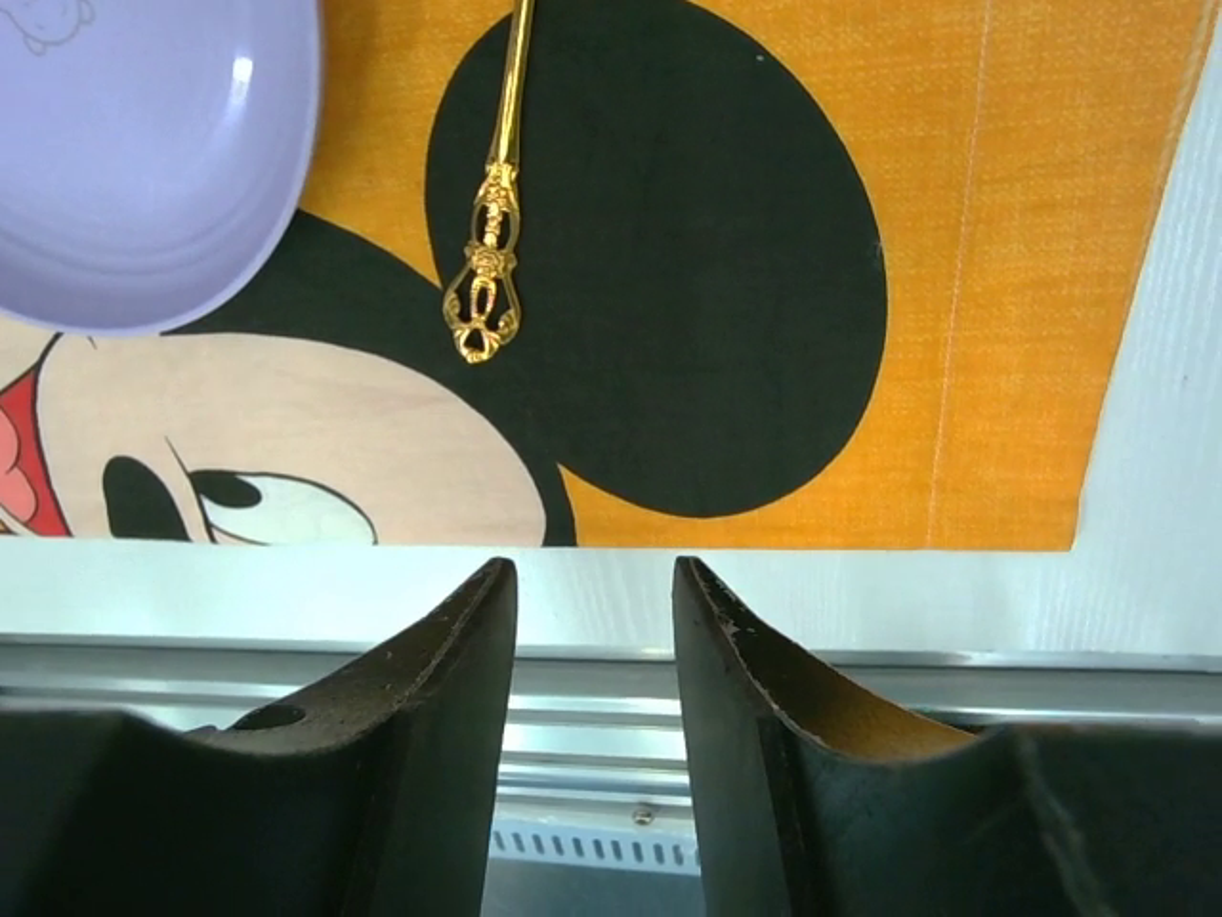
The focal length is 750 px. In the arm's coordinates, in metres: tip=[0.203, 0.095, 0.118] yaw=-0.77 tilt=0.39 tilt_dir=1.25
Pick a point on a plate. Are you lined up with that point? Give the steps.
Plate: at (159, 119)
Where the gripper would land: (654, 365)
Error right in the image: about -0.151 m
Error up in the image: about 0.070 m
Image right, in the arm's axes = (cos(yaw), sin(yaw)) = (cos(-0.77), sin(-0.77)) = (0.718, -0.696)
Image up, in the arm's axes = (-sin(yaw), cos(yaw)) = (0.696, 0.718)
Move = error right * image right + error up * image up = -0.151 * (0.718, -0.696) + 0.070 * (0.696, 0.718) = (-0.060, 0.155) m
Goal = tip + move = (0.203, 0.095) + (-0.060, 0.155) = (0.143, 0.250) m
Distance to move = sqrt((-0.060)^2 + 0.155^2) = 0.166 m
Lined up (within 0.02 m)? 0.166 >= 0.02, so no
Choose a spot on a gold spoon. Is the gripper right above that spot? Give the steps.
Gold spoon: at (482, 329)
Where the gripper would land: (654, 365)
Error right in the image: about -0.057 m
Error up in the image: about 0.009 m
Image right, in the arm's axes = (cos(yaw), sin(yaw)) = (cos(-0.77), sin(-0.77)) = (0.718, -0.696)
Image up, in the arm's axes = (-sin(yaw), cos(yaw)) = (0.696, 0.718)
Move = error right * image right + error up * image up = -0.057 * (0.718, -0.696) + 0.009 * (0.696, 0.718) = (-0.035, 0.046) m
Goal = tip + move = (0.203, 0.095) + (-0.035, 0.046) = (0.168, 0.141) m
Distance to move = sqrt((-0.035)^2 + 0.046^2) = 0.058 m
Lined up (within 0.02 m)? 0.058 >= 0.02, so no
